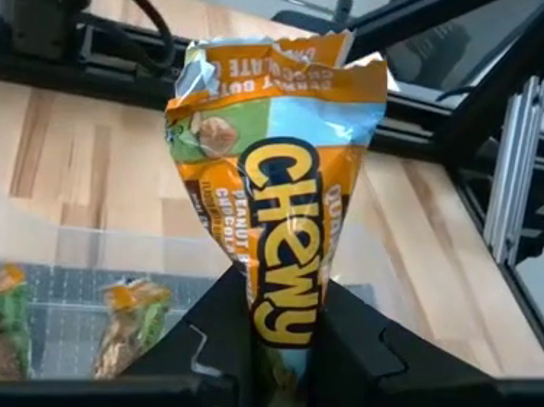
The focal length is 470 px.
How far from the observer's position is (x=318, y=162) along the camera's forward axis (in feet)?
0.250

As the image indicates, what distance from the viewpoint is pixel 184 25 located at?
1.356ft

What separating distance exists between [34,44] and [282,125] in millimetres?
274

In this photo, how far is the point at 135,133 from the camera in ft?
1.032

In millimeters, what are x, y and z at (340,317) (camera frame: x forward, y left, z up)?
(77, -11, -18)

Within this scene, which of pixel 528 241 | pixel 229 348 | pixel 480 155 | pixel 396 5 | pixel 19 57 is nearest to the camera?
pixel 229 348

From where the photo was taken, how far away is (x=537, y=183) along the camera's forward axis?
0.498 metres

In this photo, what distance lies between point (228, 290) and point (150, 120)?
0.266 m

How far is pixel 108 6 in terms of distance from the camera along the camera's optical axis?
0.388 metres

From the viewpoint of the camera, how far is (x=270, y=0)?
2.347 m

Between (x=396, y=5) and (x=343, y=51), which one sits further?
(x=396, y=5)

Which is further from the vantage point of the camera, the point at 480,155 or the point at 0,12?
the point at 480,155

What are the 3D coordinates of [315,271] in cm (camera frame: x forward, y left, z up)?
(7.8, -0.7, -1.1)

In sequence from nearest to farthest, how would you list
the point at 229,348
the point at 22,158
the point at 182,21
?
the point at 229,348, the point at 22,158, the point at 182,21

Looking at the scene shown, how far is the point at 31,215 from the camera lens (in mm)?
244

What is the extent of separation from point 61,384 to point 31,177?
25.7 cm

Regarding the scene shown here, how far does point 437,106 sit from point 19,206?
0.391 m

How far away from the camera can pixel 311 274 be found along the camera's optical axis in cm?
7.8

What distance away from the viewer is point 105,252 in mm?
249

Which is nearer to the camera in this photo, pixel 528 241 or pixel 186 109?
pixel 186 109

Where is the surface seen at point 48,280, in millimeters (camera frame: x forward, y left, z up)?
(226, 112, -39)

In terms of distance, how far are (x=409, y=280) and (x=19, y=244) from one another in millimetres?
253

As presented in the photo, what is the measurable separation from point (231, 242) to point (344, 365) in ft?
0.086
